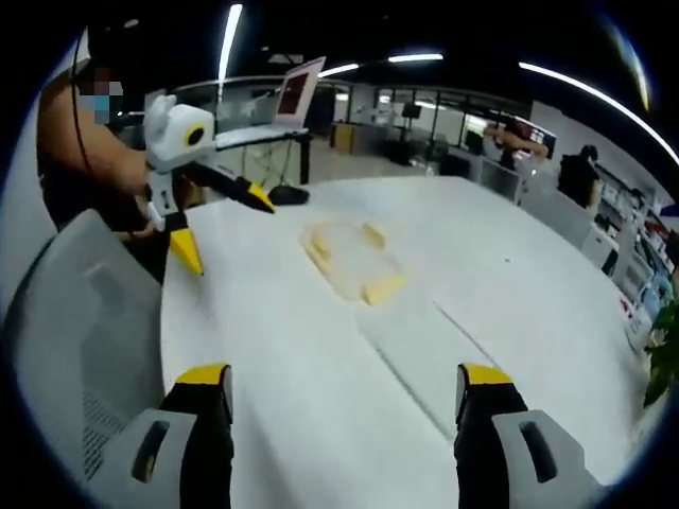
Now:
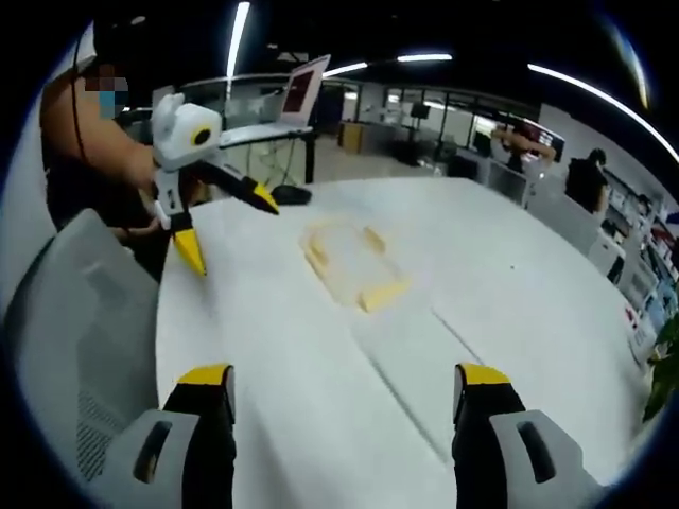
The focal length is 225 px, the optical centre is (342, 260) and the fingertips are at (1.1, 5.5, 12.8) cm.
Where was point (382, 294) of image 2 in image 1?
[384, 288]
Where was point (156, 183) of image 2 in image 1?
[149, 185]
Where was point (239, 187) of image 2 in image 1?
[233, 187]
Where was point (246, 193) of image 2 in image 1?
[241, 193]
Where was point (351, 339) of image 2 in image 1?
[356, 331]
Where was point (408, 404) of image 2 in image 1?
[416, 391]
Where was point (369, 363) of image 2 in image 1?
[376, 353]
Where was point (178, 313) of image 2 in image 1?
[175, 314]
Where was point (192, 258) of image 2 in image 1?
[188, 257]
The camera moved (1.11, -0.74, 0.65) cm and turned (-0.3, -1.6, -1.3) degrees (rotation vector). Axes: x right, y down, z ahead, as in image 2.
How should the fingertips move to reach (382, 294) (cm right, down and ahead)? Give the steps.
In image 1: (384, 288)
Lens distortion: small
With the camera's turn undone = (384, 288) rotated by (0.3, 1.6, 1.3) degrees = (390, 288)
Parallax in x = 390 - 382 = 8 px, too small to triangulate
Depth ~ 28.4 cm
Right of the camera = (x - centre x) * depth / focal length = (382 - 342) * 28.4 / 225 = 5.0 cm
Down from the camera = (y - centre y) * depth / focal length = (294 - 260) * 28.4 / 225 = 4.3 cm
From the fingertips = (right, down, depth) - fingertips = (5.0, 4.3, 28.4) - (1.1, 5.5, 12.8) = (3.9, -1.2, 15.6) cm
Between the fingers? no
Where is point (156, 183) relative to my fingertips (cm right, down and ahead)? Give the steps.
In image 1: (149, 185)
Lens distortion: too large to triangulate
Depth ~ 17.3 cm
Right of the camera ~ -20.6 cm
Down from the camera ~ -8.5 cm
From the fingertips = (right, down, depth) - fingertips = (-20.6, -8.5, 17.3) - (1.1, 5.5, 12.8) = (-21.7, -14.0, 4.5) cm
Between the fingers? no
